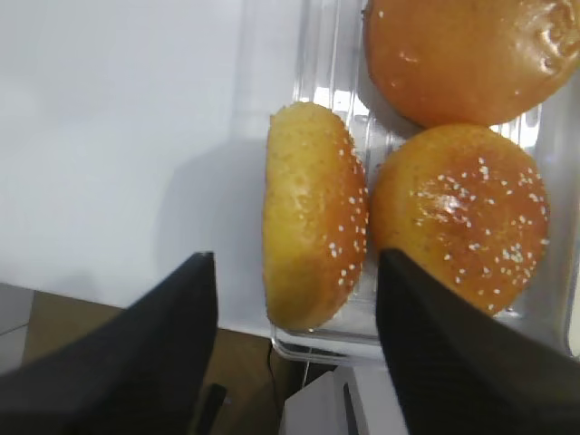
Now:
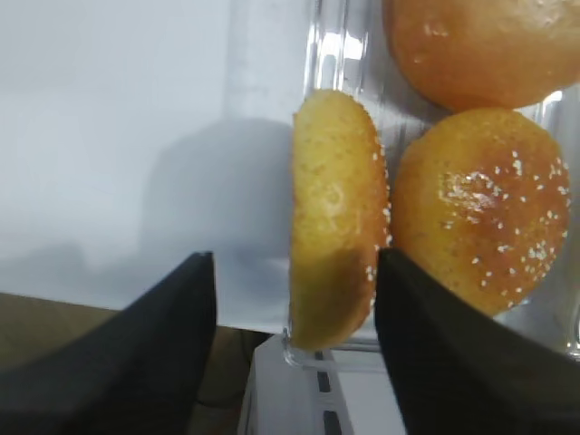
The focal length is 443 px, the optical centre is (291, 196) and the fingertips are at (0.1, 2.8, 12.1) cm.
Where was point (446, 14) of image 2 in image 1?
[416, 43]
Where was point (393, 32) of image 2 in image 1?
[372, 60]
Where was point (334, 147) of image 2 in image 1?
[301, 140]
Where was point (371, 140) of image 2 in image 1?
[339, 140]
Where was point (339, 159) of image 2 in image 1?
[305, 149]
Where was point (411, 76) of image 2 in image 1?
[391, 99]
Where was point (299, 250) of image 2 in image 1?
[268, 225]
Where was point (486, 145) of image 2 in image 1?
[453, 152]
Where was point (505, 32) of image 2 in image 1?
[470, 56]
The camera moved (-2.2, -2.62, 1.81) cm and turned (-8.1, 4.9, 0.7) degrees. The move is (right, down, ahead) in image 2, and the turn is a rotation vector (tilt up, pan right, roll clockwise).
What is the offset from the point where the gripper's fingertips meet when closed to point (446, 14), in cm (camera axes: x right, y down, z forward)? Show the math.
In image 1: (416, 43)
Lens distortion: small
With the camera's turn undone = (416, 43) rotated by (8.1, -4.9, -0.7) degrees = (380, -29)
Parallax in x = 380 − 446 = -66 px
Pixels from centre = 380 − 291 = 89 px
Depth = (focal length × move right − pixels from centre × move ahead) ÷ parallax = (443 × (-2.2) − 89 × 1.81) ÷ (-66) = (-974.6 − 161.09) ÷ (-66) = -1135.69 ÷ (-66) = 17.2 cm
Right of the camera = (x − centre x) × depth ÷ focal length = (446 − 291) × 17.2 ÷ 443 = 6.0 cm
Down from the camera = (y − centre y) × depth ÷ focal length = (14 − 196) × 17.2 ÷ 443 = -7.1 cm
From the fingertips = (right, down, depth) − fingertips = (6.0, -7.1, 17.2) − (0.1, 2.8, 12.1) = (5.9, -9.9, 5.1) cm
Between the fingers? no
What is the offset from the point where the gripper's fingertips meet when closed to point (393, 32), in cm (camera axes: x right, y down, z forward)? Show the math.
In image 1: (372, 60)
Lens distortion: small
With the camera's turn undone = (372, 60) rotated by (8.1, -4.9, -0.7) degrees = (335, -11)
Parallax in x = 335 − 393 = -58 px
Pixels from centre = 335 − 291 = 44 px
Depth = (focal length × move right − pixels from centre × move ahead) ÷ parallax = (443 × (-2.2) − 44 × 1.81) ÷ (-58) = (-974.6 − 79.64) ÷ (-58) = -1054.24 ÷ (-58) = 18.2 cm
Right of the camera = (x − centre x) × depth ÷ focal length = (393 − 291) × 18.2 ÷ 443 = 4.2 cm
Down from the camera = (y − centre y) × depth ÷ focal length = (32 − 196) × 18.2 ÷ 443 = -6.7 cm
From the fingertips = (right, down, depth) − fingertips = (4.2, -6.7, 18.2) − (0.1, 2.8, 12.1) = (4.1, -9.5, 6.1) cm
Between the fingers? no
